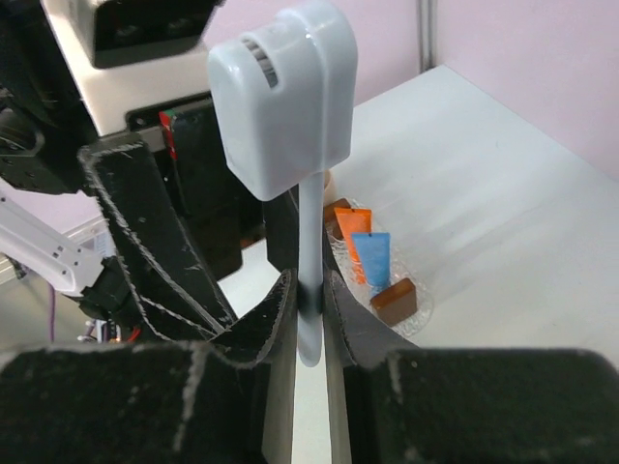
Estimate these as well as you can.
(1) Report the depth value at the surface at (266, 378). Use cm.
Solution: 5.3cm
(2) Can you tell how far the surface at (261, 69) is from the camera, in cm?
Solution: 8.0cm
(3) Which is nearer to us in this shot, the surface at (191, 296) or the surface at (400, 303)?
Solution: the surface at (191, 296)
(4) Which lies at a shorter distance from the camera: the surface at (319, 139) or the surface at (29, 222)?
Solution: the surface at (319, 139)
(5) What's the depth of the surface at (99, 227) in this frame, in cm?
Solution: 83.0cm
